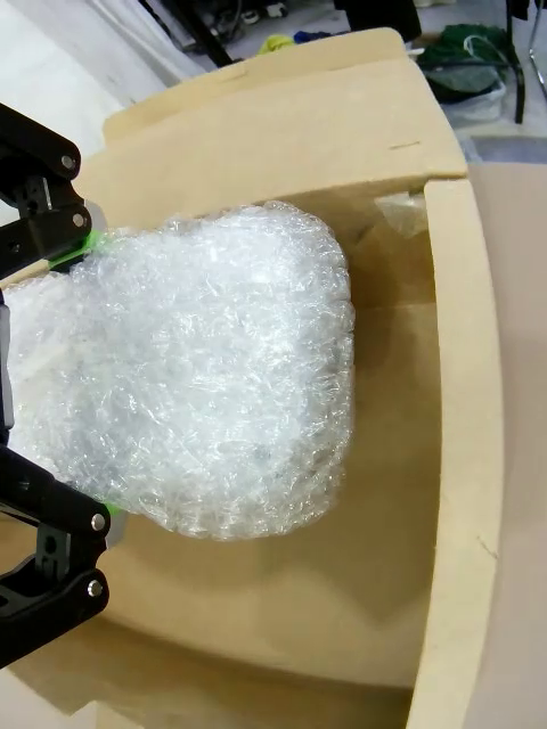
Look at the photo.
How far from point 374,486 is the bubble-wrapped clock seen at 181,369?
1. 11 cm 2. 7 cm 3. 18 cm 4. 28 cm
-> 1
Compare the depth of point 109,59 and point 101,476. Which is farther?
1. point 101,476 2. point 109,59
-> 2
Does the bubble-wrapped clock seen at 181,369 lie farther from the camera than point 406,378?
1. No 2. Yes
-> 1
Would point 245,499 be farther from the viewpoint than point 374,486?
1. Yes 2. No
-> 2
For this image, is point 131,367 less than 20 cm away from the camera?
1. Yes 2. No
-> 1
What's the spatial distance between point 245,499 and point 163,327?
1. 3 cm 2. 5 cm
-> 2
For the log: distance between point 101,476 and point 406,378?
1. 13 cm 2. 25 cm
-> 1
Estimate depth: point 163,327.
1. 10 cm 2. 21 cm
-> 1
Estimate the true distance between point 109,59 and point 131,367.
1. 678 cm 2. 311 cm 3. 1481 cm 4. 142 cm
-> 4
